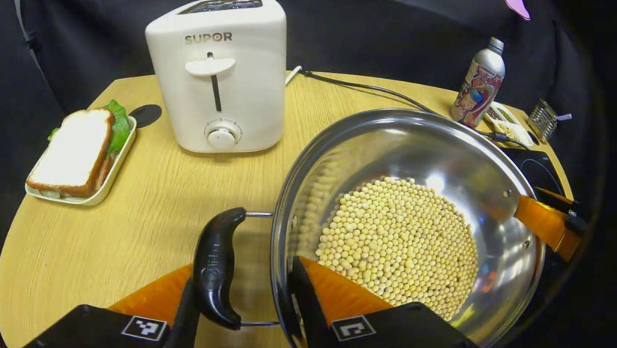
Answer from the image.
The distance between the camera and pixel column 261, row 101 comes out to 7.7 in.
The distance between the camera and pixel column 329, row 44 comes out to 18.2 in.
The distance between the camera and pixel column 188, row 244 comes out to 6.8 in.
The distance between the camera and pixel column 270, row 200 comes out to 8.6 in.
The distance between the camera and pixel column 119, row 107 comes out to 8.8 in.
The distance between the camera and pixel column 166, row 76 comes out to 6.0 in.
The real-world distance between pixel column 352, row 177 and pixel column 261, row 101 is approximately 4.4 in.
